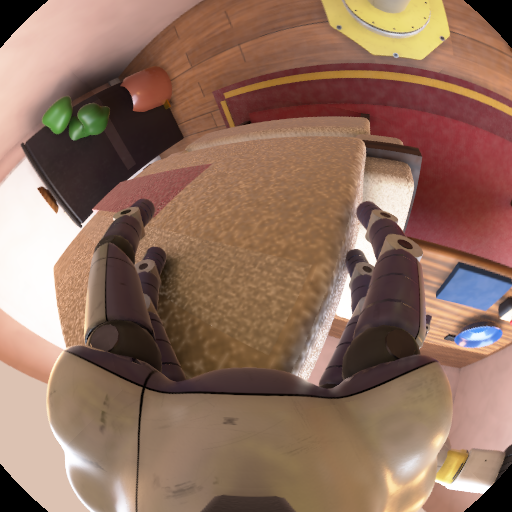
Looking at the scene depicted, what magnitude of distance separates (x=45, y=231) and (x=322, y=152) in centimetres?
197.6

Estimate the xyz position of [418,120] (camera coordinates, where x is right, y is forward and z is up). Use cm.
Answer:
(77.9, 56.1, 65.0)

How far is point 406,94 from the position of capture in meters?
0.505

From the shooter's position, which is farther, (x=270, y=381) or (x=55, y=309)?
(x=55, y=309)

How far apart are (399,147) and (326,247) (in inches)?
13.33

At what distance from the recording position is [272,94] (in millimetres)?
857

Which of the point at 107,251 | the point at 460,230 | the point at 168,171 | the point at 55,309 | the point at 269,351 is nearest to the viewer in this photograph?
the point at 107,251

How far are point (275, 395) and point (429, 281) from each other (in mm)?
730

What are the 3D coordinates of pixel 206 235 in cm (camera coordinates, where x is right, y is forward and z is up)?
(-5.8, 22.8, 2.4)

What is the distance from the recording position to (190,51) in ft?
2.457

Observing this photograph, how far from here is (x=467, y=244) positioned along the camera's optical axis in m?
0.803

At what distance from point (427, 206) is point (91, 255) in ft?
4.995

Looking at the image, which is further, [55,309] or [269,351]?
[55,309]

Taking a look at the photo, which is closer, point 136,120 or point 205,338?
point 205,338

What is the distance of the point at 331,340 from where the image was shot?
11.478 ft

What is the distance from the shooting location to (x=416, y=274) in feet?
0.251

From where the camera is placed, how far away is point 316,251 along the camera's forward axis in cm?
16.8

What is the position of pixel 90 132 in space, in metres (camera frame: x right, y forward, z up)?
(-0.973, 0.713, 0.726)

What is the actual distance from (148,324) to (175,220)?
23.8 centimetres

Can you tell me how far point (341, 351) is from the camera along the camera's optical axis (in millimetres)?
110

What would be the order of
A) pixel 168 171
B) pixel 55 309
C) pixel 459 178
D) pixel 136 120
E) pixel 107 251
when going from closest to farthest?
pixel 107 251 → pixel 168 171 → pixel 459 178 → pixel 136 120 → pixel 55 309

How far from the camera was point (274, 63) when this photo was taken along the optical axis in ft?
2.317

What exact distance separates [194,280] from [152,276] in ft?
0.138
